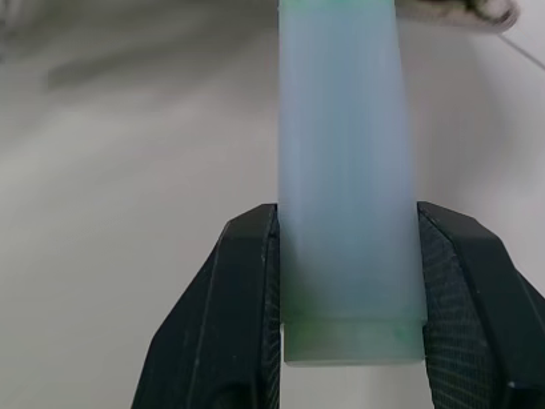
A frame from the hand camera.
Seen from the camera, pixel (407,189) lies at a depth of 87 mm.
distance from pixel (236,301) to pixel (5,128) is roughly 163 mm
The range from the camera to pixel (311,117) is 93 mm.
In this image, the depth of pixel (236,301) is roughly 67 mm.
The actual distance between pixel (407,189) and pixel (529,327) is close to 32 mm.
